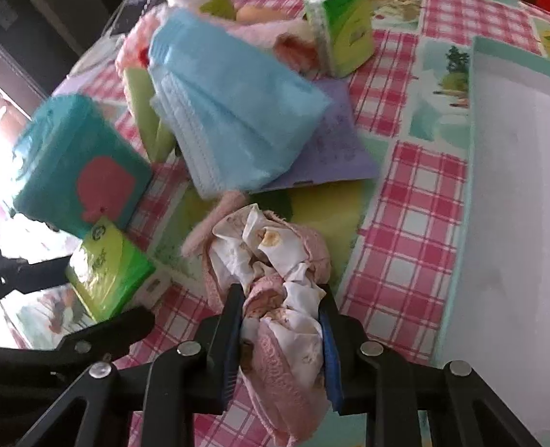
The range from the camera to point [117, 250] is 5 inches.
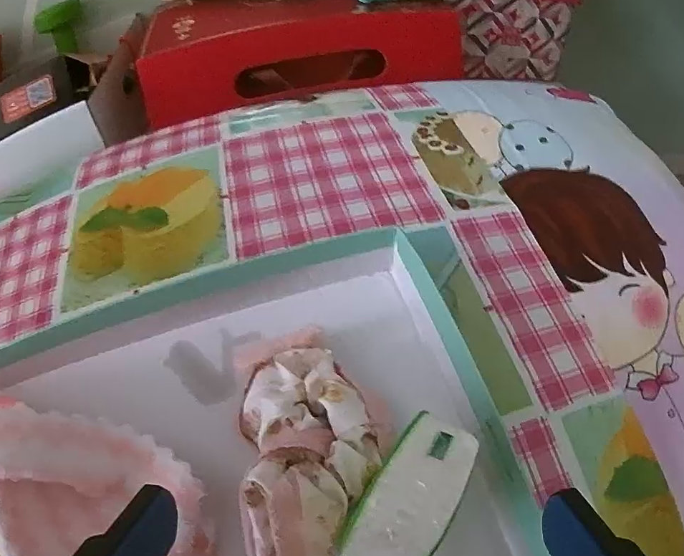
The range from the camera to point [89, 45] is 20 inches.
